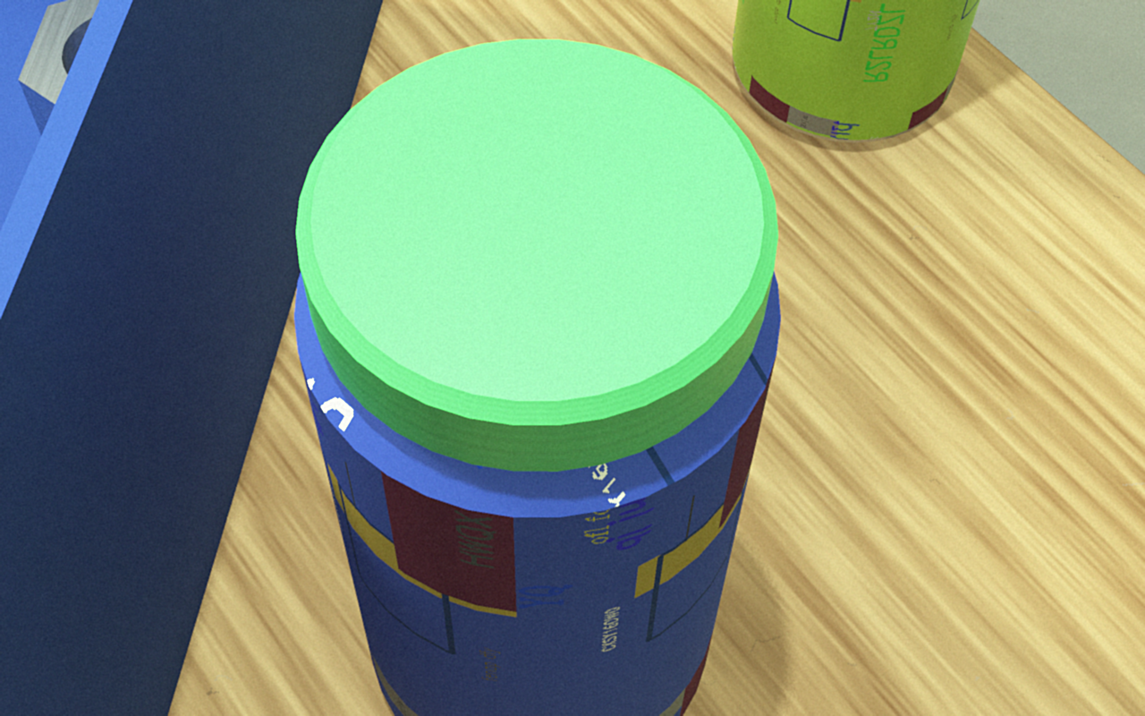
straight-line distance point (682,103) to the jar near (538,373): 4.4cm
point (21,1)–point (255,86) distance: 12.4cm
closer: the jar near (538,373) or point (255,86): the jar near (538,373)
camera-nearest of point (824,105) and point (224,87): point (224,87)
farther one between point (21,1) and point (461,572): point (21,1)
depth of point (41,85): 35.0cm
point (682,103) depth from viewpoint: 20.5cm
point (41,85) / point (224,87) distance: 8.9cm
